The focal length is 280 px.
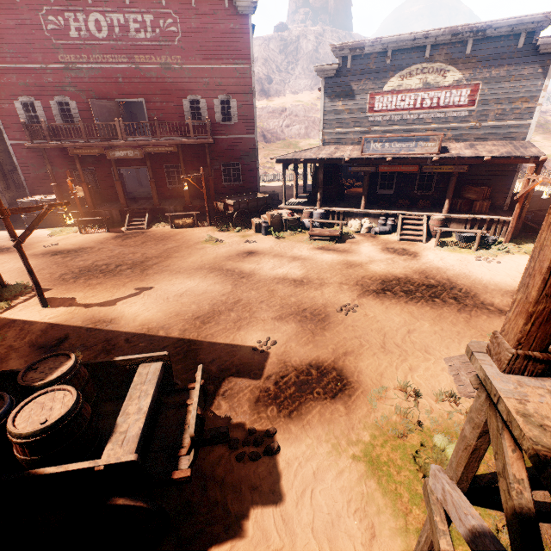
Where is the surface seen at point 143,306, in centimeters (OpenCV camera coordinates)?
(-413, 98, 861)

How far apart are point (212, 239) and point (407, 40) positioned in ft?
43.6

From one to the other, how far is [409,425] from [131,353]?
6.16m

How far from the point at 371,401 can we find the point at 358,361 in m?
1.14

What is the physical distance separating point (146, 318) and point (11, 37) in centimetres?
2011

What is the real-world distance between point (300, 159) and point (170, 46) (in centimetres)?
1117

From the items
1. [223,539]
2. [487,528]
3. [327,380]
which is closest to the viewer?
[487,528]

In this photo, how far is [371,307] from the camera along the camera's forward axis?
8.24 metres

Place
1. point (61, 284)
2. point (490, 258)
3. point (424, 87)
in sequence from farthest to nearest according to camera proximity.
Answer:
point (424, 87), point (490, 258), point (61, 284)

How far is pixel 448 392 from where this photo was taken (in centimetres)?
532

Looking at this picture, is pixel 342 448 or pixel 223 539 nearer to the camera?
pixel 223 539

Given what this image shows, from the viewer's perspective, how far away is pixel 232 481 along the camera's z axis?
13.4 ft

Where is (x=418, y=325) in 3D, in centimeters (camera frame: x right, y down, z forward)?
(384, 135, 738)

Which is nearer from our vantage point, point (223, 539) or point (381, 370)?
point (223, 539)

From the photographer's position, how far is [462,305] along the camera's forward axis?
823 cm

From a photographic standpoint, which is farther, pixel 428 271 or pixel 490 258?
pixel 490 258

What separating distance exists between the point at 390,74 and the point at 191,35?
12.1 metres

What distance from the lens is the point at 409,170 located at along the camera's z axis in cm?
1357

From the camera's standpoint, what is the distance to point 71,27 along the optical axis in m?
15.8

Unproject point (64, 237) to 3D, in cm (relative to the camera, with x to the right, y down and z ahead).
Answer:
(-1203, -218, 1568)

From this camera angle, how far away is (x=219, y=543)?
3439 millimetres

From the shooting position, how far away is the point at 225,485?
13.2 feet

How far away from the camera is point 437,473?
6.79ft
